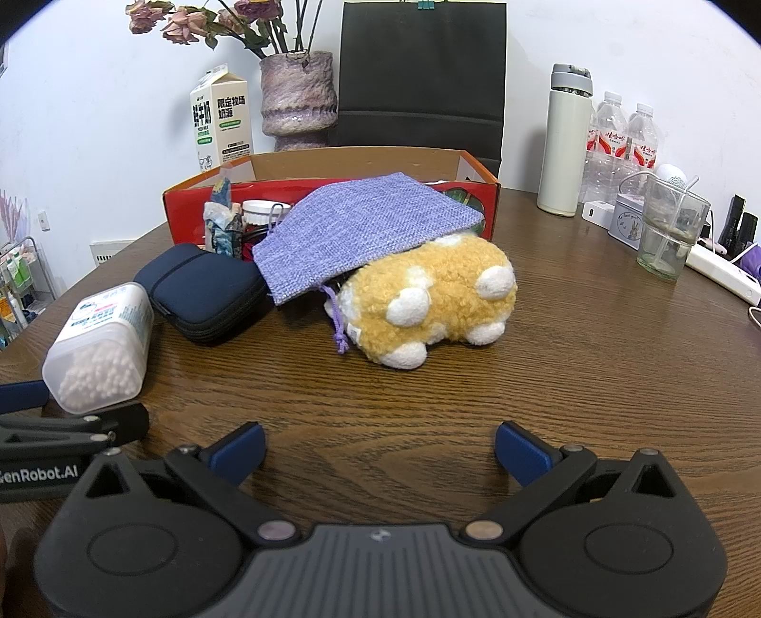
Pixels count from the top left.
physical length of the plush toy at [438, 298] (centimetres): 9.6
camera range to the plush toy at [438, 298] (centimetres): 17.7
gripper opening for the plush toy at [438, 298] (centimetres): 5.3
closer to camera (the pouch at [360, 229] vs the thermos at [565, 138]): pouch
